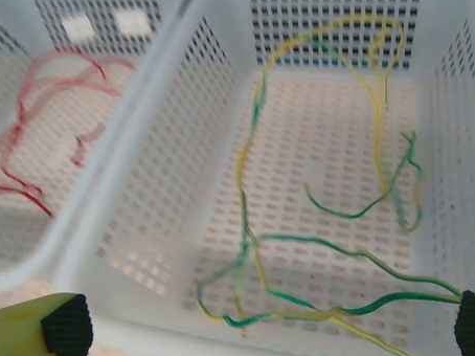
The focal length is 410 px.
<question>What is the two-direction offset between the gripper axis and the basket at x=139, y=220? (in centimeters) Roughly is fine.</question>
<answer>Left by 10 cm; down by 10 cm.</answer>
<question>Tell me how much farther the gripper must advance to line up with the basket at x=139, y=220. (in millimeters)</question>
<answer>189 mm.</answer>
